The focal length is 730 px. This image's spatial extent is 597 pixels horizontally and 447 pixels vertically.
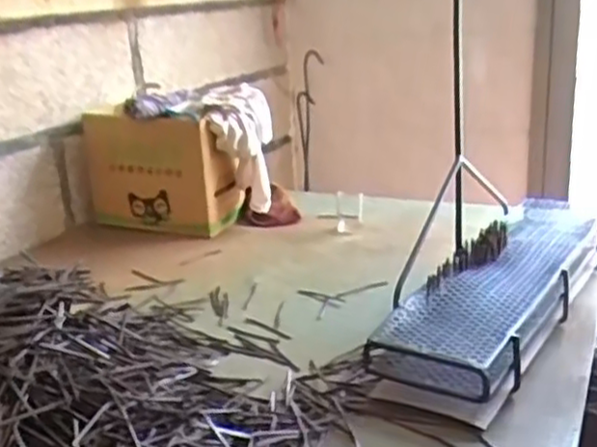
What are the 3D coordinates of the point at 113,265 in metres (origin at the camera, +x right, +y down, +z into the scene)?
(-0.351, 0.079, 1.386)

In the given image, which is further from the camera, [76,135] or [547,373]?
[76,135]

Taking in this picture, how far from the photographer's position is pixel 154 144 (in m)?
1.479

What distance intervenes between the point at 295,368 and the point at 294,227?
0.559 m

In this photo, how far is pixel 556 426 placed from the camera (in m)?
0.823

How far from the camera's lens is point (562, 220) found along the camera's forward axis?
145.0 centimetres

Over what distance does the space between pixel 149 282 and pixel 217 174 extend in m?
0.302

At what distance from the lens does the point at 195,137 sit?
1.467 meters

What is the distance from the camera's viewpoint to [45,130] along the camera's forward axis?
1547 mm

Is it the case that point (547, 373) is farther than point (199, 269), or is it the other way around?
point (199, 269)

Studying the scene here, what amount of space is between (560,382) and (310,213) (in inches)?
32.80

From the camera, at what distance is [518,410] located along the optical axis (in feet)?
2.771

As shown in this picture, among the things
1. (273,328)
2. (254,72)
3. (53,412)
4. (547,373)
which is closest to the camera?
(53,412)

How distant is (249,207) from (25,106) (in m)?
0.506

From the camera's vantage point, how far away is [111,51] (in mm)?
1736

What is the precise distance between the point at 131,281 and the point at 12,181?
0.365 m

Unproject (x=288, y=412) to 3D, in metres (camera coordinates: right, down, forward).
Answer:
(-0.011, 0.217, 0.838)

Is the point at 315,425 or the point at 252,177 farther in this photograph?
the point at 252,177

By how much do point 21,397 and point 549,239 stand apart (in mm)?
884

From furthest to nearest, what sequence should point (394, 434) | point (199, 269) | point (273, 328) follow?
point (199, 269)
point (273, 328)
point (394, 434)

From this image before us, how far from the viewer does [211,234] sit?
150.3cm

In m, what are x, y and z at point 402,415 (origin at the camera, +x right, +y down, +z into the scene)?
(0.119, 0.221, 0.843)

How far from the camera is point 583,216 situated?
148.3 centimetres
